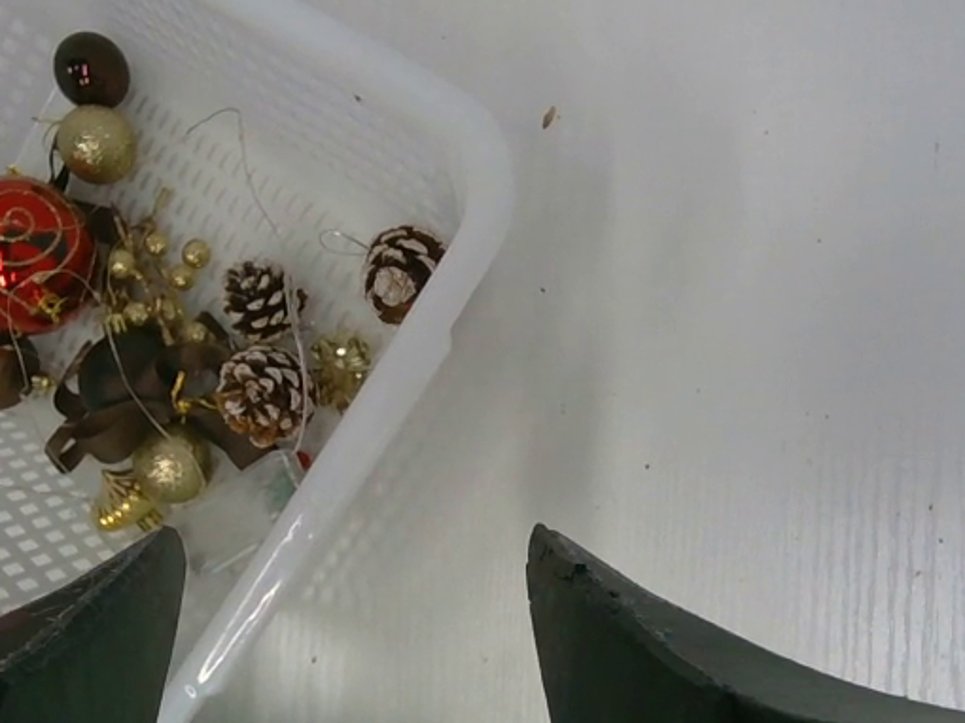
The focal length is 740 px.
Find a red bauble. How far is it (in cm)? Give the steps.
Pixel: (10, 245)
Opposite edges: (11, 175), (11, 332)
Size in pixels = 332 − 175 = 157 px
Actual size ≈ 7.3 cm
Distance = focal length × actual size / size in pixels = 740 × 7.3 / 157 = 34.4 cm
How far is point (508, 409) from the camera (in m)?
0.314
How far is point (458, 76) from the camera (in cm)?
32.8
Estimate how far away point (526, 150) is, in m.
0.315
